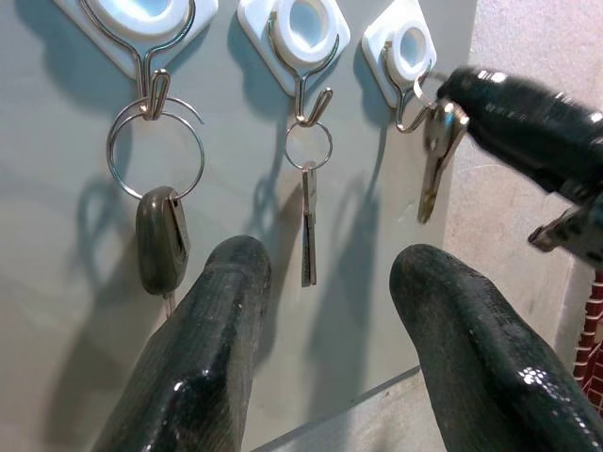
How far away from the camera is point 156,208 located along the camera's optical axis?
0.111 meters

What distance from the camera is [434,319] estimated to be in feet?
0.260

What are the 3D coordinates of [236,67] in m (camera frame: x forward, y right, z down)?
(0.141, -0.026, -0.059)

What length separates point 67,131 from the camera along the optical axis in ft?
0.373

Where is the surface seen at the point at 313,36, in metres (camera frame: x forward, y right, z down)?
(0.152, 0.003, -0.076)

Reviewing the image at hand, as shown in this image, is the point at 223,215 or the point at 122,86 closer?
the point at 122,86

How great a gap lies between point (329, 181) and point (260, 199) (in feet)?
0.124

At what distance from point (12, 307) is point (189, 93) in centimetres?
8.9

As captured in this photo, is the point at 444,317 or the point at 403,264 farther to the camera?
the point at 403,264

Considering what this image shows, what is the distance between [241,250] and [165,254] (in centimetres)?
3.1

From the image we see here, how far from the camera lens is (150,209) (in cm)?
11.0

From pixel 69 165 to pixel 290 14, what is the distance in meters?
0.096

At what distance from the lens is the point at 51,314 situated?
12.2cm

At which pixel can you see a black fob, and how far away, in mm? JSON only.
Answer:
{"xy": [161, 241], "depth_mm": 112}

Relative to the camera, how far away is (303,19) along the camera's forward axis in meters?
0.149

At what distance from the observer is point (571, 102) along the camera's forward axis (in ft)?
0.490

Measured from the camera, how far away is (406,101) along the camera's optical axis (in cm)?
19.8
